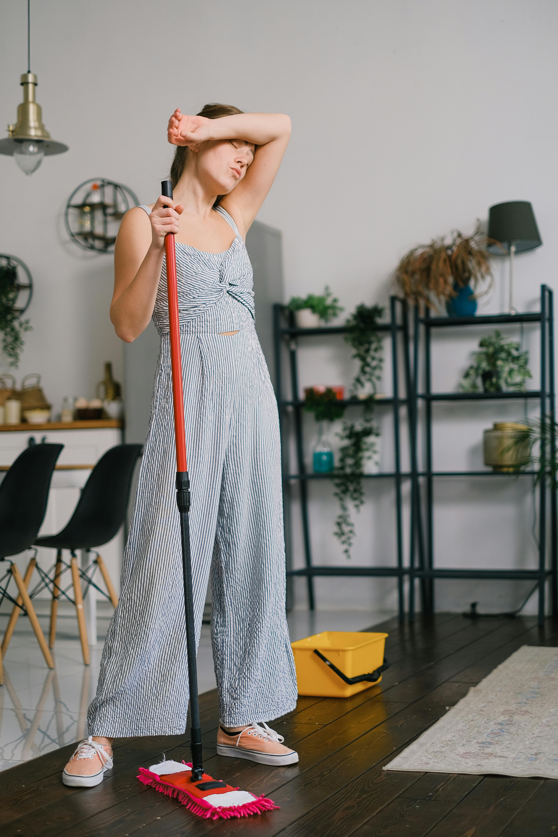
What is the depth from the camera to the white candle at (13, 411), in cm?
510.5
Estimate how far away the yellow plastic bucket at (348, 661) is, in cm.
272.3
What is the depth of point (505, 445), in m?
4.117
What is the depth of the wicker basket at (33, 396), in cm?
514.1
